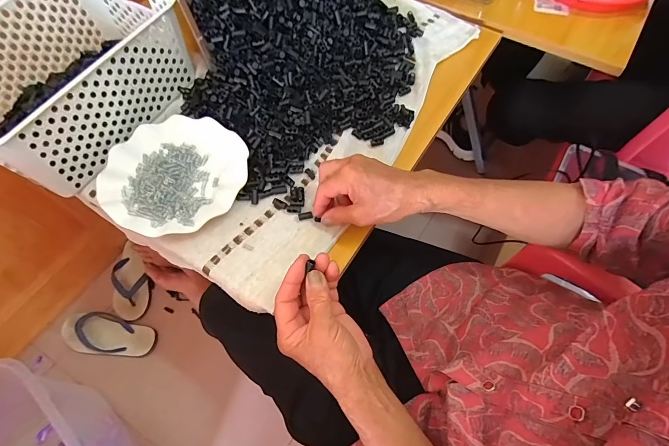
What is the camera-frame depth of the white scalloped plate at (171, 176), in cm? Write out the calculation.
Opposite edges: (96, 179), (247, 178)
Actual span parallel to the image plane ≈ 20.0 cm
Apparent span = √((247 - 96)² + (179 - 178)²) = 151 px
Focal length ≈ 350 px
Depth = focal length · actual span / apparent span = 350 · 20.0 / 151 = 46.4 cm
